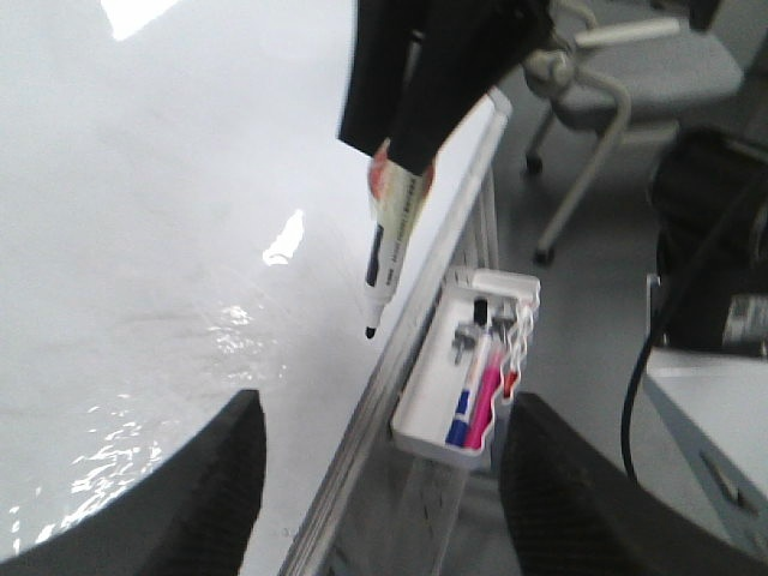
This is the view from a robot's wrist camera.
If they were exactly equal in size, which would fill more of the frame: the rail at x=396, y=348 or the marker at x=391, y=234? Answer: The marker
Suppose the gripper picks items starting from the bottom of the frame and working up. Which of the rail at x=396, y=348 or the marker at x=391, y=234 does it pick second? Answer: The marker
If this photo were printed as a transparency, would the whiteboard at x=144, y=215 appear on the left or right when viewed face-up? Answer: Left
